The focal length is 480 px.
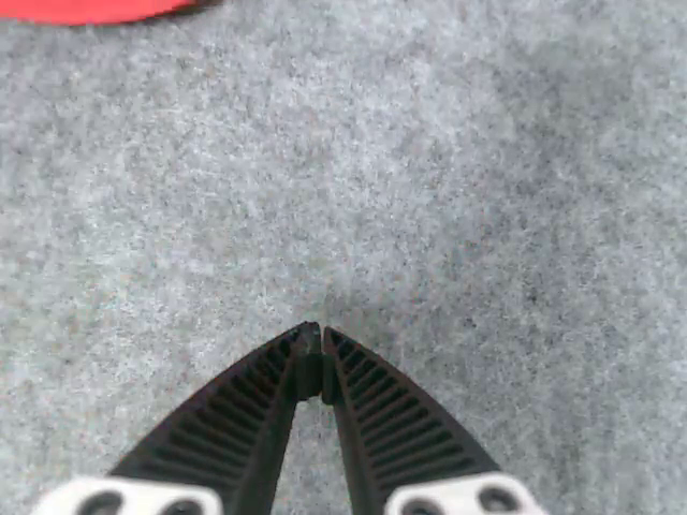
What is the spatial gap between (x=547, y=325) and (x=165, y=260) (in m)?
0.111

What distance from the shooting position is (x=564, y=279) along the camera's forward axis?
0.142 metres

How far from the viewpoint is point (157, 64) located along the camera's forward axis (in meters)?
0.144

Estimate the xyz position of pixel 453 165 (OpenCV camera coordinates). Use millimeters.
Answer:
(30, -27, 144)

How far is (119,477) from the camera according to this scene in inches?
2.92

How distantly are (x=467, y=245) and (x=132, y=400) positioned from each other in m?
0.104

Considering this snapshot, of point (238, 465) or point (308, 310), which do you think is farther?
point (308, 310)

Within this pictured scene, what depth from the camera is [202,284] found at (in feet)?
0.453

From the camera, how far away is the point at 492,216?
0.143m

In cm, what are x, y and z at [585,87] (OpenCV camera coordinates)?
(7.0, -5.2, 14.8)

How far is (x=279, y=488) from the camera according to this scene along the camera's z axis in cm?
13.2

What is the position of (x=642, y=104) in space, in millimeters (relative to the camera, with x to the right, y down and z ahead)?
(88, -47, 148)

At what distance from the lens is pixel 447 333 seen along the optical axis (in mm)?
139

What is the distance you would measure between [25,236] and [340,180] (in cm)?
9.1

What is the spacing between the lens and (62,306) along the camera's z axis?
136mm

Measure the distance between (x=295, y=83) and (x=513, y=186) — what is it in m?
0.072

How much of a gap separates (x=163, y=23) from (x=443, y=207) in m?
0.100

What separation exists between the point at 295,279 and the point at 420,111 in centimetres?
6.3

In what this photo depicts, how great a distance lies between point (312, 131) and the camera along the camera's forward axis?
0.144 meters

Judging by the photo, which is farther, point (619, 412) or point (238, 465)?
point (619, 412)
